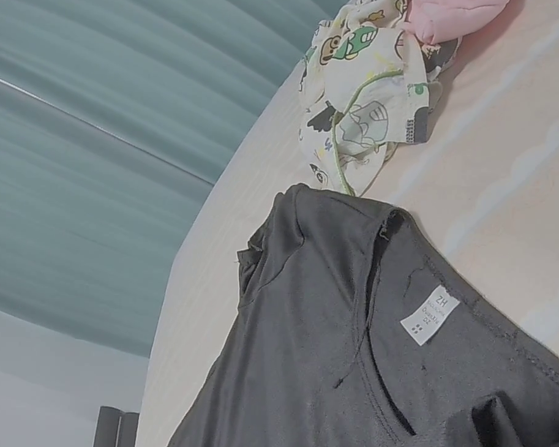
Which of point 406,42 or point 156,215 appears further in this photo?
point 156,215

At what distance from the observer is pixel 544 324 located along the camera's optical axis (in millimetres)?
98

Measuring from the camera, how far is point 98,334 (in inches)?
88.87

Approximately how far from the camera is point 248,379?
307mm

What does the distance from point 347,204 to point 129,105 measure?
5.038 feet

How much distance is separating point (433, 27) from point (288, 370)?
0.302 metres

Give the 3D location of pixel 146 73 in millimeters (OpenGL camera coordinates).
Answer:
(-615, 679, -1414)

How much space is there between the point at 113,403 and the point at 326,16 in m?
2.646

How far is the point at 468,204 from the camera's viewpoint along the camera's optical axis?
0.170 meters

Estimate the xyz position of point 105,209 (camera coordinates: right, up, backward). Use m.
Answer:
(-0.972, 0.109, -1.766)

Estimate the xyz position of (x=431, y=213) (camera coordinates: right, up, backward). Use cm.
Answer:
(9.9, 1.0, -19.5)

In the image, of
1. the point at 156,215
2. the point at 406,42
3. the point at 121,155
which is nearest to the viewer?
the point at 406,42

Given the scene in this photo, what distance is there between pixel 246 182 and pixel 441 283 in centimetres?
65.4

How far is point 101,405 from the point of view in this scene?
1.967m

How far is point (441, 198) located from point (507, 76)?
0.113 m

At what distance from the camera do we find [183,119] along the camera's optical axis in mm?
1548

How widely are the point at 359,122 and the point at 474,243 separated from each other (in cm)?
15.4

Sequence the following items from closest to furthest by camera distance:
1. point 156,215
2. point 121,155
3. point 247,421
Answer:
point 247,421
point 121,155
point 156,215

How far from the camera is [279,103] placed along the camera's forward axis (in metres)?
0.947

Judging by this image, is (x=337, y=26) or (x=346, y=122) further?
(x=337, y=26)

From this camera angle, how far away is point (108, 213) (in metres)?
1.780

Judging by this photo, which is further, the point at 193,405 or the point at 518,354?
the point at 193,405

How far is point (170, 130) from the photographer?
1572 millimetres
